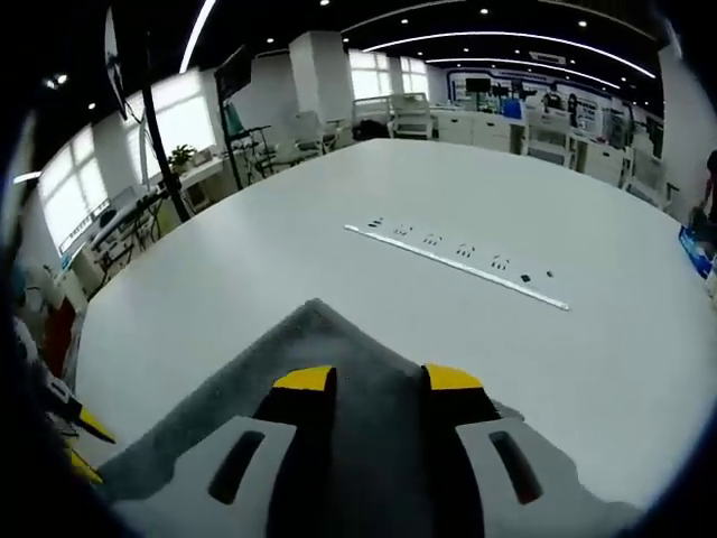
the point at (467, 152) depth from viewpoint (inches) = 23.5
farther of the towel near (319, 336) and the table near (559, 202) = table
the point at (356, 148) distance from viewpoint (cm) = 76.9
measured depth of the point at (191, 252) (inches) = 13.3
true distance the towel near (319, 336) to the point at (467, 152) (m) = 0.654
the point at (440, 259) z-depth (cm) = 24.2
